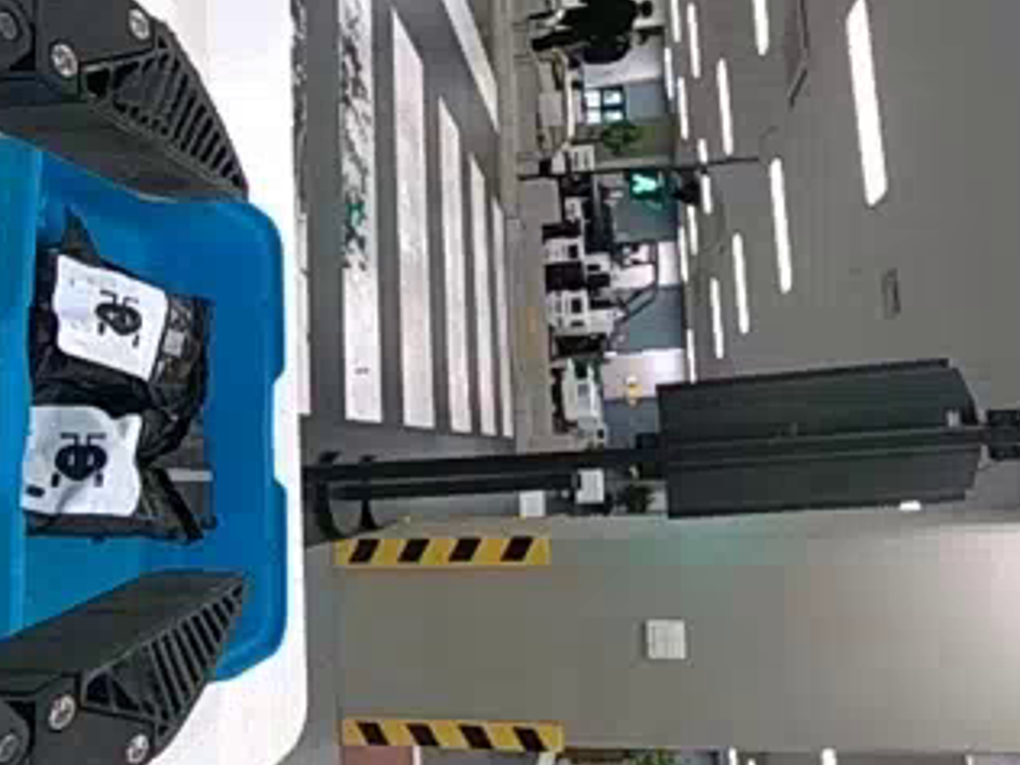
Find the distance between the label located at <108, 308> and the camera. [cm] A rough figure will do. approx. 37 cm
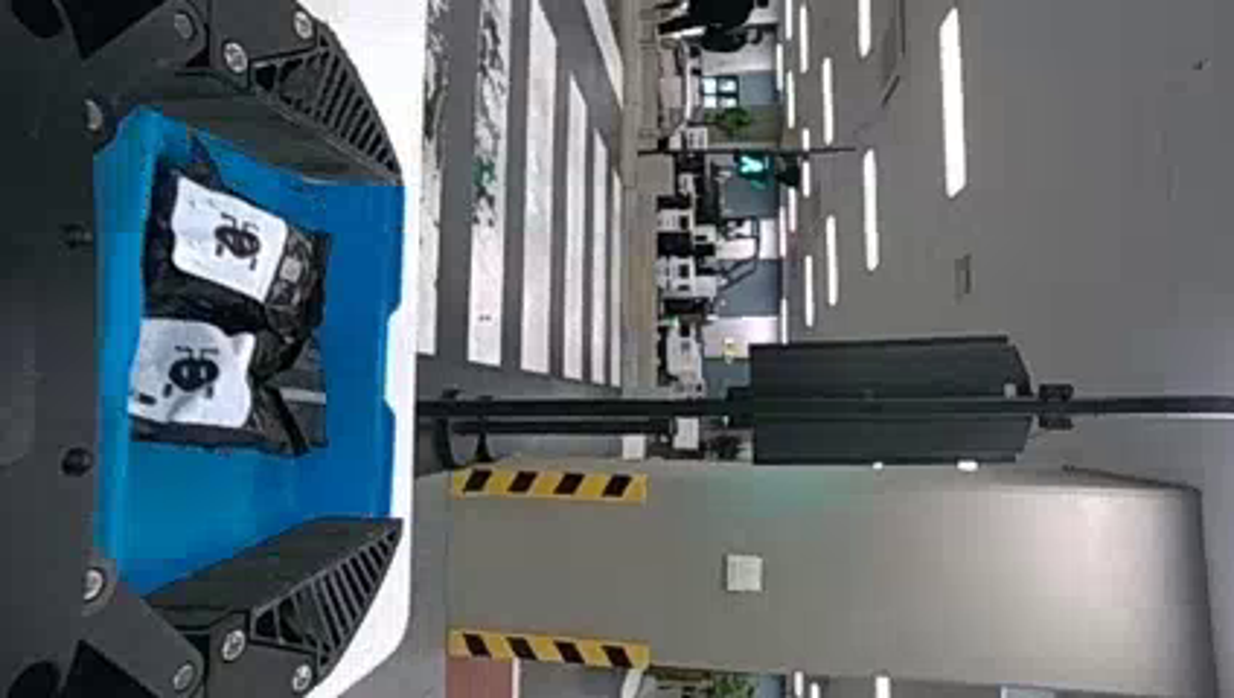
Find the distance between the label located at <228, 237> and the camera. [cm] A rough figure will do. approx. 35 cm
